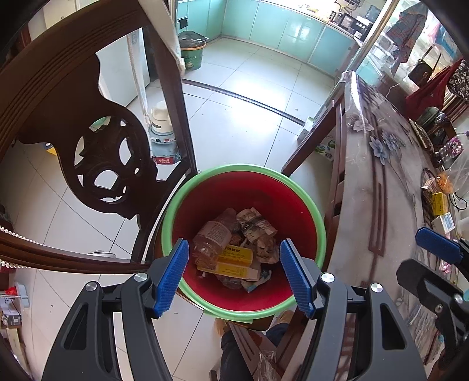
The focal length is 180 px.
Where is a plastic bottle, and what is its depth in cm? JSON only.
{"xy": [210, 241], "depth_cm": 33.1}
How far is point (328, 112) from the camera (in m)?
0.570
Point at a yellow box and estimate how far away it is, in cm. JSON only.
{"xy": [236, 262], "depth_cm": 37.9}
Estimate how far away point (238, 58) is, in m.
1.572
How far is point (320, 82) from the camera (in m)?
1.650
